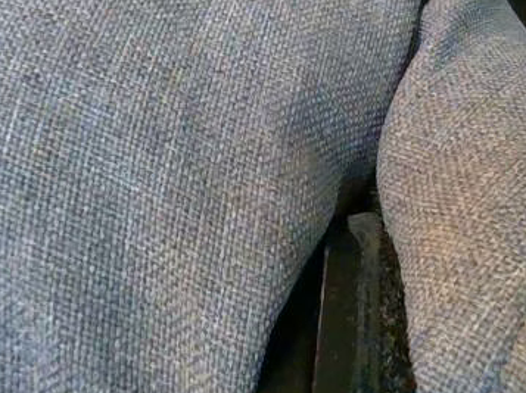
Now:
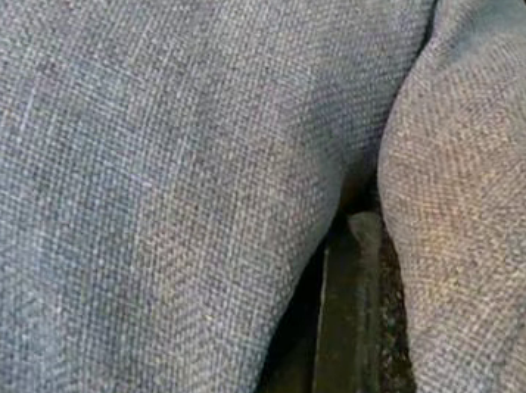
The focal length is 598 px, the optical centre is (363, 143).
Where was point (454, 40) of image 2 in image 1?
moved
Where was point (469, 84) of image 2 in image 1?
moved
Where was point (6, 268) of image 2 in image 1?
moved
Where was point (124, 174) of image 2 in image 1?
moved
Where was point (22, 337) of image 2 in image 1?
moved
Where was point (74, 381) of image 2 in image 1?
moved
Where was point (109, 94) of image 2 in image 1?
moved
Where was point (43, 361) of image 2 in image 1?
moved
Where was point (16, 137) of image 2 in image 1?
moved
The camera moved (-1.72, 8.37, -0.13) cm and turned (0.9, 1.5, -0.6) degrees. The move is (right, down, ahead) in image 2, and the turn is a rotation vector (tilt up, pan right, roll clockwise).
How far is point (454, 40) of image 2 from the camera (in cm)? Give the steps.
In image 1: it moved, so can't triangulate
Estimated depth ≈ 9.9 cm
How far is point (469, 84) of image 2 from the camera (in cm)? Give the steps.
In image 1: it moved, so can't triangulate
Estimated depth ≈ 9.0 cm
